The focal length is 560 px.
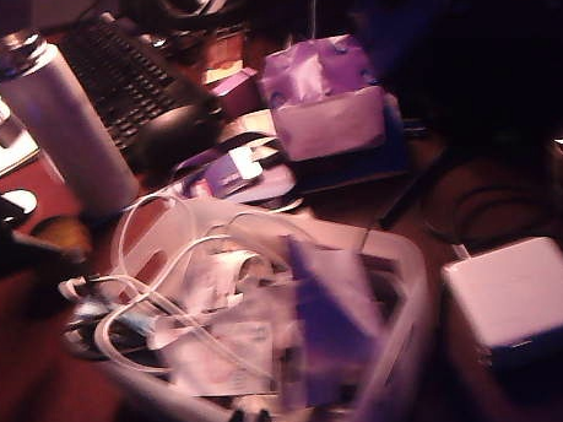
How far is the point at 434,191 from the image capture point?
20.02 inches

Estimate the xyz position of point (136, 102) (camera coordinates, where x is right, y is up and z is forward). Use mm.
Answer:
(-188, 142, 734)

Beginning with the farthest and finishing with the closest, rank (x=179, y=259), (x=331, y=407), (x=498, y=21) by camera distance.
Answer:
(x=498, y=21), (x=179, y=259), (x=331, y=407)

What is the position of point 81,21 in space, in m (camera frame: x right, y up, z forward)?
(-0.365, 0.347, 1.036)

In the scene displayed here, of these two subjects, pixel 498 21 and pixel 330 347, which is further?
pixel 498 21

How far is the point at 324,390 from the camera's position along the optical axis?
0.996 feet

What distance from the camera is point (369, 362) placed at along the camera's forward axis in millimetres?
319

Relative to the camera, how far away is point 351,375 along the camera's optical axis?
31.3 cm

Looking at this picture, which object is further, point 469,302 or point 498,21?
point 498,21

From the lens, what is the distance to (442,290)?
428mm

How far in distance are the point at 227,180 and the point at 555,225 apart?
32.1 cm

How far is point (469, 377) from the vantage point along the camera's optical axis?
0.374 m

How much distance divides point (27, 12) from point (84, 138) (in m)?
0.684

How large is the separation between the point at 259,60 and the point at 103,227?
1.028 ft

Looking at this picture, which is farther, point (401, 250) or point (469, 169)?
point (469, 169)

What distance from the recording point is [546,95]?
0.552 metres

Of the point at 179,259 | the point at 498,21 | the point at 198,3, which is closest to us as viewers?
the point at 179,259

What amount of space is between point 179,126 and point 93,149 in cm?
10.4

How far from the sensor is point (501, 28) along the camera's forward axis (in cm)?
66.2

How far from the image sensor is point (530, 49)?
615mm

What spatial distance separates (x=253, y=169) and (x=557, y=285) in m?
0.324

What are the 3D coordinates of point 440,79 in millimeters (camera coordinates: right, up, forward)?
(179, 148, 620)

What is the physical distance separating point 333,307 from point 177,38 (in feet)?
2.113
